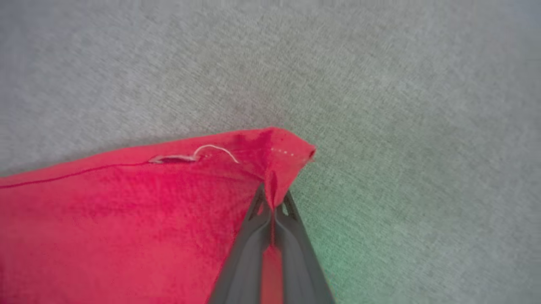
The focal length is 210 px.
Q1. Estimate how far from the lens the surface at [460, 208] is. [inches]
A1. It's 5.3 inches away.

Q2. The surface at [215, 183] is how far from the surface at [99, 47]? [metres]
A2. That's roughly 0.114 metres.

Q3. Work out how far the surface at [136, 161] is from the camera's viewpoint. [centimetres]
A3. I'd estimate 12.2 centimetres.

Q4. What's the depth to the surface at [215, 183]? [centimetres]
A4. The camera is 12.3 centimetres from the surface at [215, 183].

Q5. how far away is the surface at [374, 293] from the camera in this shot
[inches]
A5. The surface at [374, 293] sits about 5.2 inches away.

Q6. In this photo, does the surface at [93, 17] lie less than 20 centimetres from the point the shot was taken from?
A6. Yes

